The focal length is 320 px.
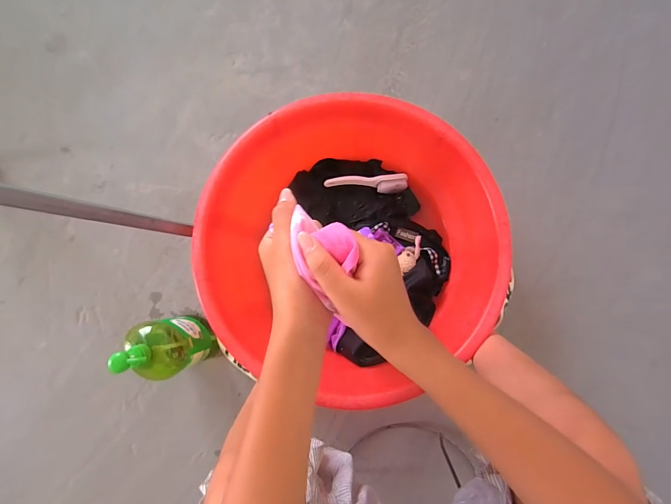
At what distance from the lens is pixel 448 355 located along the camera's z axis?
0.811 ft

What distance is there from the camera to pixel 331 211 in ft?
2.44

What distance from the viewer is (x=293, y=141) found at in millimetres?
668

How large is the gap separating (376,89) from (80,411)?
1.08m

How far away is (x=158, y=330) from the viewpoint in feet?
1.98

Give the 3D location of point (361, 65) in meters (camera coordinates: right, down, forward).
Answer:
(0.070, -0.488, 0.835)

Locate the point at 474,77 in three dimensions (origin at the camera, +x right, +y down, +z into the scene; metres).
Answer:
(0.362, -0.453, 0.825)

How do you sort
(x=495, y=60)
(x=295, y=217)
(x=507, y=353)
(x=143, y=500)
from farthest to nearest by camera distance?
(x=495, y=60) → (x=143, y=500) → (x=507, y=353) → (x=295, y=217)

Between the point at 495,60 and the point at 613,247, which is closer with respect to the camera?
the point at 613,247

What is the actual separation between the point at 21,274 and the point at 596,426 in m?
1.14

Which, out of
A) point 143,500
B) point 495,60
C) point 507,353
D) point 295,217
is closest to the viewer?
point 295,217

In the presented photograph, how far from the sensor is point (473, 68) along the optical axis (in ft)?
2.73

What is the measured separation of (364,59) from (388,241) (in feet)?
1.65

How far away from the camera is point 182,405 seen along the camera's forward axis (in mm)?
765

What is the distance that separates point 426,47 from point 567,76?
1.232 feet

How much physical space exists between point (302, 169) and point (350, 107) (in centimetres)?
18.4

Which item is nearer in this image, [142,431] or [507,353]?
[507,353]

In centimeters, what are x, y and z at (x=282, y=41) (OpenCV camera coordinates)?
(-14.2, -56.0, 84.7)

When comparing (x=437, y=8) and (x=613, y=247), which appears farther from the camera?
(x=437, y=8)

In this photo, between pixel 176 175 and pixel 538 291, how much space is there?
36.40 inches

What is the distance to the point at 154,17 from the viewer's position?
869 millimetres

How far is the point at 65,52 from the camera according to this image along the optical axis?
0.88 m

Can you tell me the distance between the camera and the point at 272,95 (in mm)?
840
